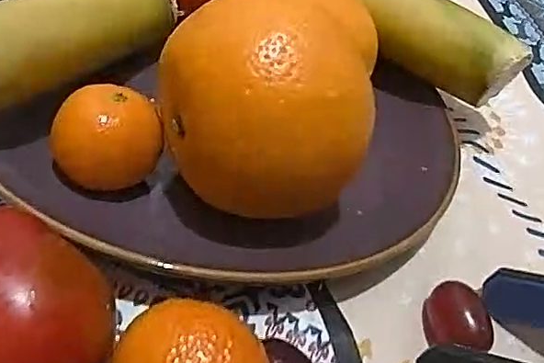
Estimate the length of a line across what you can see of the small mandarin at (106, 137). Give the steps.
True span ≈ 3.4 cm
Endpoints: (103, 83), (110, 193)
Span in pixels = √((110 − 103)² + (193 − 83)²) = 110 px
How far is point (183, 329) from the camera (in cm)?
12.2
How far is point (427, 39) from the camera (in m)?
0.203
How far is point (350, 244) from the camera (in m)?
0.167
